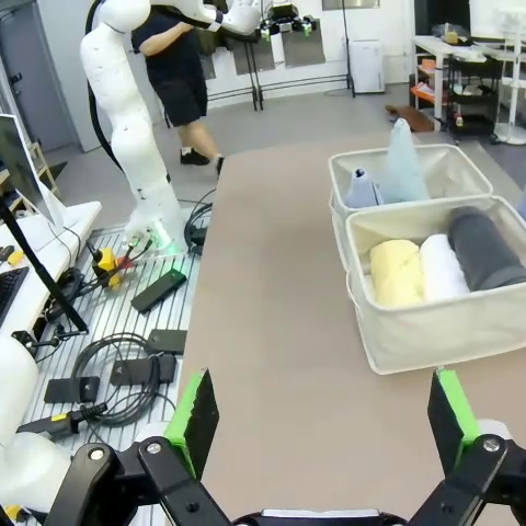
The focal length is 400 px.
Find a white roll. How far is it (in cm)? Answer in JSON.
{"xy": [444, 266], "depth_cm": 60.3}
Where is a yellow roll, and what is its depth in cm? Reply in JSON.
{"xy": [398, 273], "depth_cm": 60.3}
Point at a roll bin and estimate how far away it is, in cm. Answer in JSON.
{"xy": [456, 330], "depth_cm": 51.0}
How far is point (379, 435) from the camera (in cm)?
49.9
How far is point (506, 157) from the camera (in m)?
2.76
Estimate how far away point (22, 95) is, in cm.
332.1
